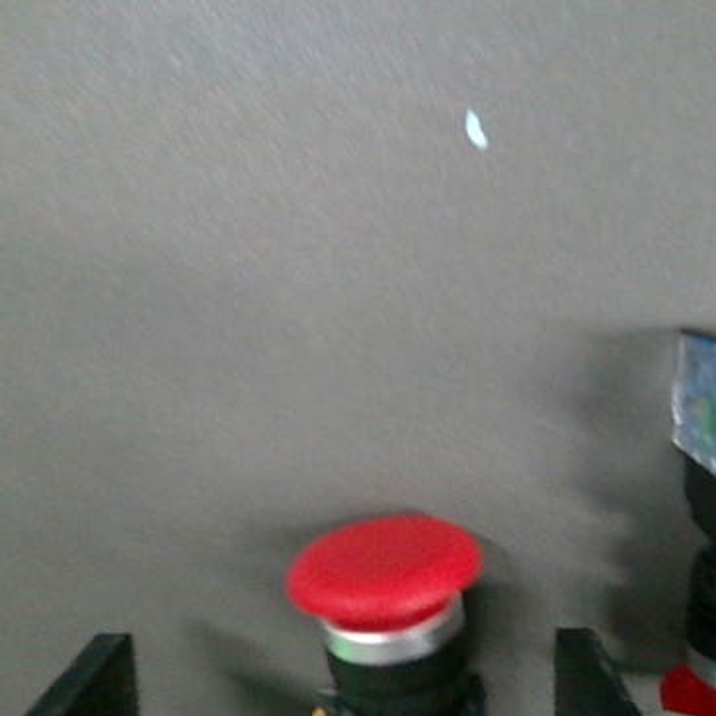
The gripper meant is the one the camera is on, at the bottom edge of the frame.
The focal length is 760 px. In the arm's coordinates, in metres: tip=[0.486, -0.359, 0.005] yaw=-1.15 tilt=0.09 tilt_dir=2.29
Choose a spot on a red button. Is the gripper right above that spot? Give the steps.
Red button: pixel (393, 654)
Going straight down, the gripper lands at: (348, 684)
Error right in the picture: about 0.012 m
Error up in the picture: about 0.014 m
Picture right, in the arm's axes = (cos(yaw), sin(yaw)) = (cos(-1.15), sin(-1.15)) = (0.408, -0.913)
Picture up, in the arm's axes = (-sin(yaw), cos(yaw)) = (0.913, 0.408)
Move = error right * picture right + error up * picture up = 0.012 * (0.408, -0.913) + 0.014 * (0.913, 0.408) = (0.018, -0.005) m
New position = tip + move = (0.486, -0.359) + (0.018, -0.005) = (0.504, -0.364) m
Distance to move = sqrt(0.018^2 + (-0.005)^2) = 0.019 m
Lined up (within 0.02 m)? 0.019 < 0.02, so yes
